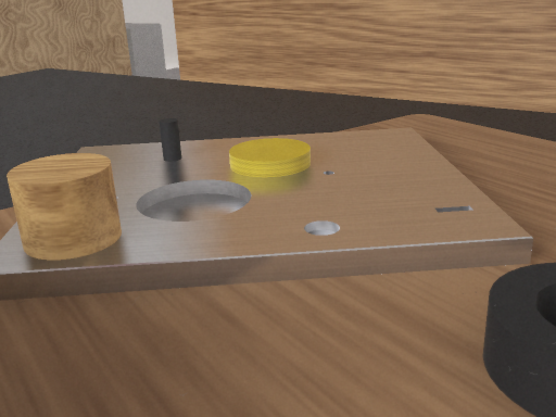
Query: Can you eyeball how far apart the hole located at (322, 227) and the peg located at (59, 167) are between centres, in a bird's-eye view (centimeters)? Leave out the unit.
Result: 9.9
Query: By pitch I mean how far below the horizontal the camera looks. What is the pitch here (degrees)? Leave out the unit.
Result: 22
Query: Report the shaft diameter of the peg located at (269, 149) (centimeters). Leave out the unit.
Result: 4.3
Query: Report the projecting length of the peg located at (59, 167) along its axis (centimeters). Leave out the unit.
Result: 3.0
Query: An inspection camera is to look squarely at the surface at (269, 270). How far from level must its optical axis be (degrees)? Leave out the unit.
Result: 0
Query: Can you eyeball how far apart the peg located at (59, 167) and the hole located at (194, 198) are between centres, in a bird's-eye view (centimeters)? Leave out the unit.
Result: 5.8
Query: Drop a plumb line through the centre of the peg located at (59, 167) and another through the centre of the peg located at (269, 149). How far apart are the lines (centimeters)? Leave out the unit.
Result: 11.6
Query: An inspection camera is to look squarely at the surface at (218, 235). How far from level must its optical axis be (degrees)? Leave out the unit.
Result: 90
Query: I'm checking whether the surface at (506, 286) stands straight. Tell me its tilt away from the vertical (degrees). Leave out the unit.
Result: 90
